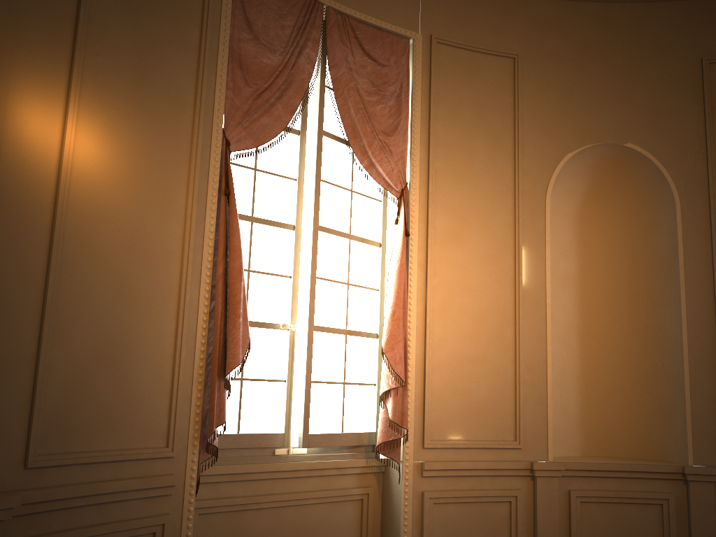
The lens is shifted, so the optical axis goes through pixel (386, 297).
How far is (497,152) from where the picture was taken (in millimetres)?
4380

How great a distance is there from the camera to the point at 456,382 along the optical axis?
404 centimetres

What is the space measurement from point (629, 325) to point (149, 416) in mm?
3450

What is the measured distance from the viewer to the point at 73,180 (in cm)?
265

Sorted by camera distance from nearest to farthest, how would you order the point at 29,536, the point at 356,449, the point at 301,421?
1. the point at 29,536
2. the point at 301,421
3. the point at 356,449

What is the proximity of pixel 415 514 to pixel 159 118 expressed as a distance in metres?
2.68

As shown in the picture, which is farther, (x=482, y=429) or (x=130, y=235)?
(x=482, y=429)

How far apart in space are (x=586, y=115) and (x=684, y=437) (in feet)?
7.76

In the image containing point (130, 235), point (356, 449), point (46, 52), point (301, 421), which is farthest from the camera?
point (356, 449)

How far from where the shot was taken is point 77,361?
2.63 m

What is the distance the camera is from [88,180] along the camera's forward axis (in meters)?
2.71

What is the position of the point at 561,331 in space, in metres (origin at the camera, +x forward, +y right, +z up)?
(4.65, 1.31, -0.25)

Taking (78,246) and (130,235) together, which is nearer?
(78,246)

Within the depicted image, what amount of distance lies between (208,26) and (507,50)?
2215 mm

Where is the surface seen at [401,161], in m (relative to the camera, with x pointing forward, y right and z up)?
(4.13, 0.10, 0.91)

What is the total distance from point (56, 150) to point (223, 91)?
1.04 m

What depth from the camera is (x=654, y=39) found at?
4608mm

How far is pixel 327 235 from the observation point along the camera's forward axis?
3.88m

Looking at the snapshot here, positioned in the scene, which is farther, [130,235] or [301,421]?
[301,421]

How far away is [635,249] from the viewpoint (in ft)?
15.5

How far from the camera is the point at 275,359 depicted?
368 cm

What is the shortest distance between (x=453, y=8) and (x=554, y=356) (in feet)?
8.60

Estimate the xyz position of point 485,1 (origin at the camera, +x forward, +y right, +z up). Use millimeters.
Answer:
(4534, 724, 2160)
